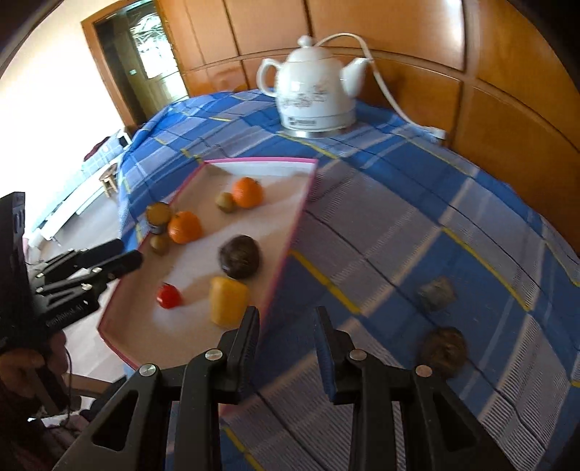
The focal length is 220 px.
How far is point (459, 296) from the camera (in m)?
0.173
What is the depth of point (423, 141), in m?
0.324
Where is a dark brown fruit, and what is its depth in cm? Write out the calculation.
Position in the image: (240, 254)
Edges: (223, 270), (257, 245)
Span in pixels = √((257 - 223)² + (270 - 245)²) = 42 px
Physical span ≈ 4.1 cm
Depth = focal length · physical span / span in pixels = 220 · 4.1 / 42 = 21.5 cm
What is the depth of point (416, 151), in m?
0.305
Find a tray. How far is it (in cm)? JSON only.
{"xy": [144, 332], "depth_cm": 20.2}
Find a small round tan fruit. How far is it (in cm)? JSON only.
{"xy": [224, 201], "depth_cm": 26.4}
